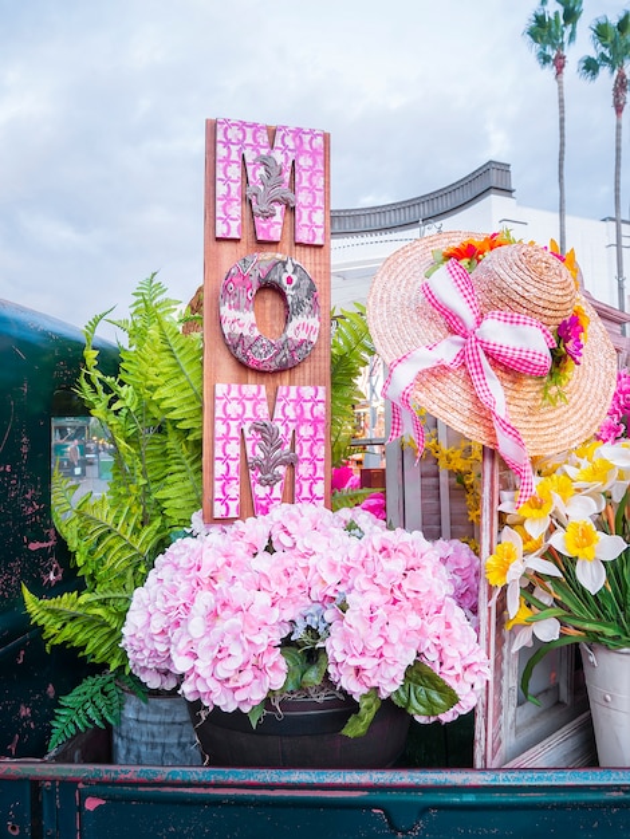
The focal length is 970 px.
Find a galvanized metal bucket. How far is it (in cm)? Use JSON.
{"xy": [154, 733], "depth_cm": 157.0}
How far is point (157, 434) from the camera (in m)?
1.726
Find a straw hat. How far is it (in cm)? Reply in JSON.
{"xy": [496, 292], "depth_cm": 142.5}
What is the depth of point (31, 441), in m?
1.531
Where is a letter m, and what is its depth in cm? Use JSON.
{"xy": [256, 177], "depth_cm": 166.4}
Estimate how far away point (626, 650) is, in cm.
135.8
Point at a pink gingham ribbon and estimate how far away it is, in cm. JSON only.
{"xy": [475, 355], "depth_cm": 141.3}
